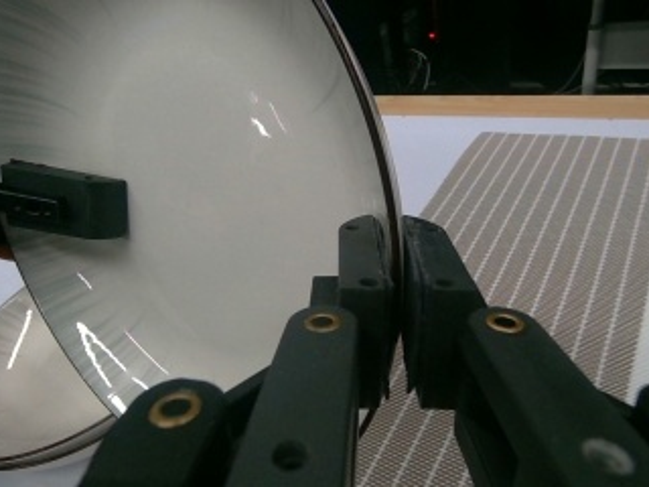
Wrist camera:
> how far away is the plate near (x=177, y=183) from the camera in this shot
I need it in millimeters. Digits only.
169
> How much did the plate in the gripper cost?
The photo can't tell us that.
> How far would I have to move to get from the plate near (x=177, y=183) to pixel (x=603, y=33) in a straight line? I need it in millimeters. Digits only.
1654
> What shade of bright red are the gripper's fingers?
They're not red; they're black.
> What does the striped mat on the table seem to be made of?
Woven fabric or vinyl
